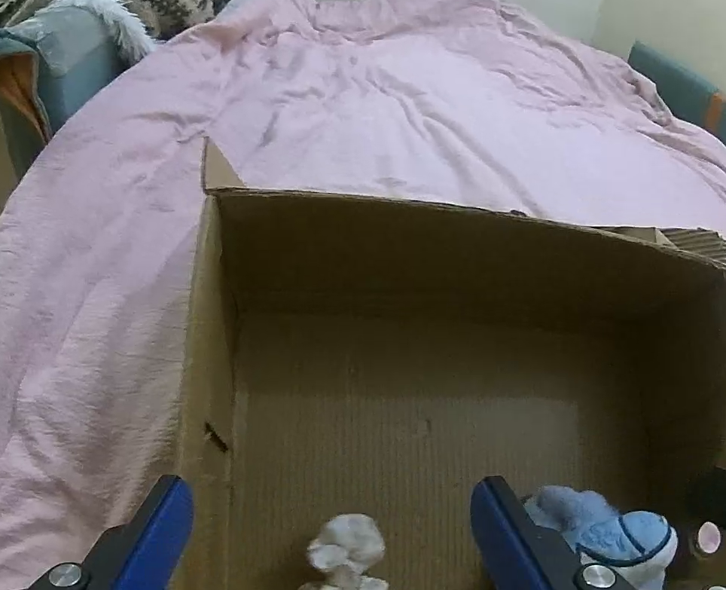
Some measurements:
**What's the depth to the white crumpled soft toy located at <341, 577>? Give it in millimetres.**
The range from the camera to the white crumpled soft toy located at <341, 577> is 177 mm.

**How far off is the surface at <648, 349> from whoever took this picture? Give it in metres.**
The distance from the camera to the surface at <648, 349> is 0.279 m.

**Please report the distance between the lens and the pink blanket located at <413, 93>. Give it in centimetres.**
Relative to the camera, the pink blanket located at <413, 93> sits at a depth of 81.8 cm.

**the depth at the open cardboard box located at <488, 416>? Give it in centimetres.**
The range from the camera to the open cardboard box located at <488, 416> is 25.3 cm.

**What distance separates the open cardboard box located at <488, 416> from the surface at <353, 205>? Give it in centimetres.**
Between the open cardboard box located at <488, 416> and the surface at <353, 205>, the distance is 14.9 cm.

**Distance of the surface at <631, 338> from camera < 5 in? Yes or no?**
no

